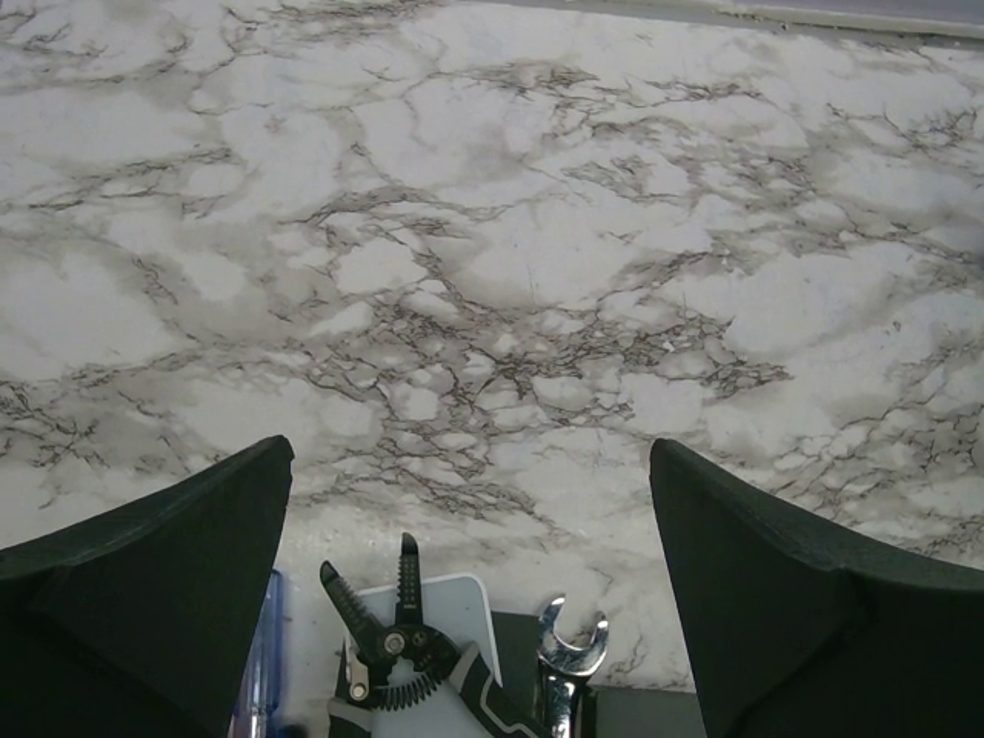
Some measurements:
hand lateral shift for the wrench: 4.6 centimetres right
